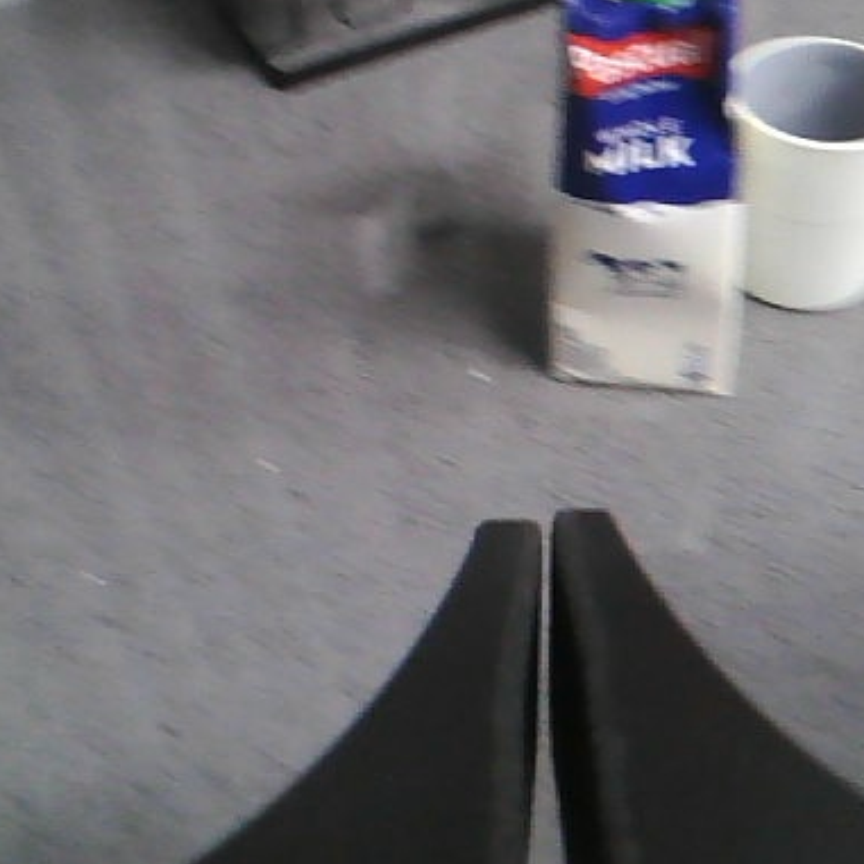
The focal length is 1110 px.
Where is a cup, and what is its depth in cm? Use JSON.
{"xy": [828, 112], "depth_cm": 51.7}
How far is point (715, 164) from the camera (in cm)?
39.8
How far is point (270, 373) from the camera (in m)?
0.491
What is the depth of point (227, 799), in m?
0.358
